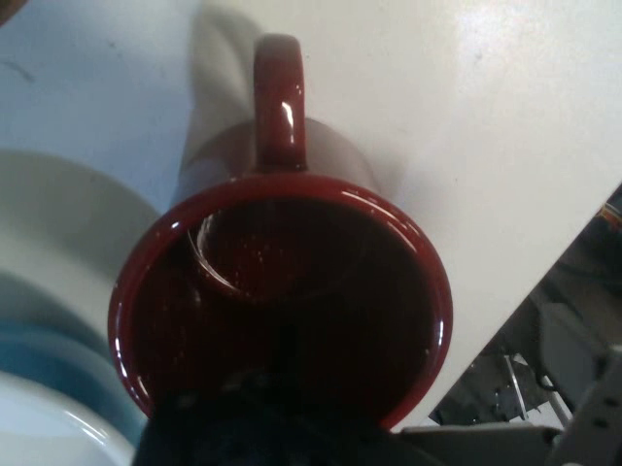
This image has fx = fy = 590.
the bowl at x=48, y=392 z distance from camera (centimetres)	19.7
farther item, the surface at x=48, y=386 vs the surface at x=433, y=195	surface at x=433, y=195
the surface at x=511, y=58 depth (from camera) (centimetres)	23.2
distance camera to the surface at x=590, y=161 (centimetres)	25.5
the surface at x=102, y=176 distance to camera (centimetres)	23.6
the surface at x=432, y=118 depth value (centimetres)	24.0
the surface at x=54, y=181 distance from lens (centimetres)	23.5
